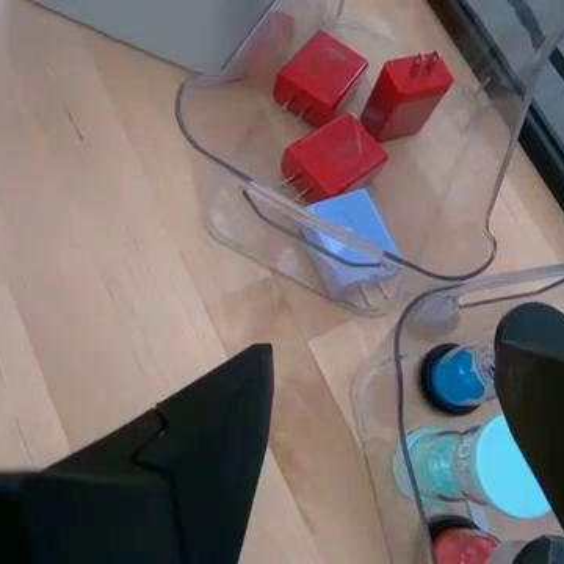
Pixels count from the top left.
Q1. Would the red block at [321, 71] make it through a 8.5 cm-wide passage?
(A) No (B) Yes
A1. B

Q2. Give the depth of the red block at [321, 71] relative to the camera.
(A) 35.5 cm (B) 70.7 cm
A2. A

